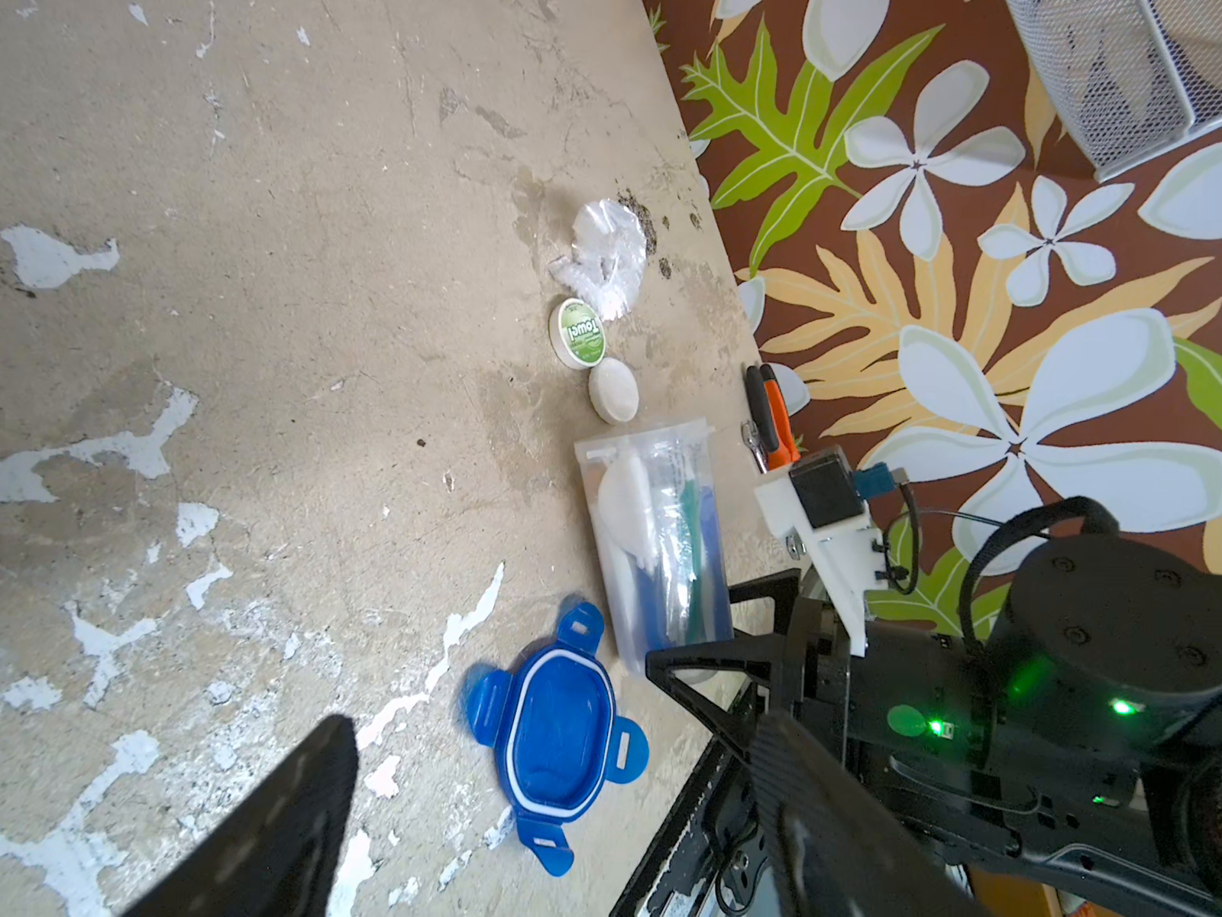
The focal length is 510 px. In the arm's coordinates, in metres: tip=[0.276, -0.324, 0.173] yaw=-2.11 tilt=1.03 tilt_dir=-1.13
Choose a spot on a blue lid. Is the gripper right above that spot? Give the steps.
Blue lid: pixel (544, 714)
Spot straight below the gripper: (293, 687)
Gap right in the picture ≈ 0.133 m
Gap up in the picture ≈ -0.021 m
Picture right, in the arm's axes = (cos(yaw), sin(yaw)) = (cos(-2.11), sin(-2.11)) = (-0.513, -0.858)
Picture up, in the arm's axes = (-sin(yaw), cos(yaw)) = (0.858, -0.513)
Move = gap right × picture right + gap up × picture up = 0.133 × (-0.513, -0.858) + (-0.021) × (0.858, -0.513) = (-0.086, -0.103) m
Goal = tip + move = (0.276, -0.324) + (-0.086, -0.103) = (0.190, -0.427) m
Length of the move = √((-0.086)² + (-0.103)²) = 0.134 m
Lined up (within 0.02 m)? 0.134 ≥ 0.02, so no
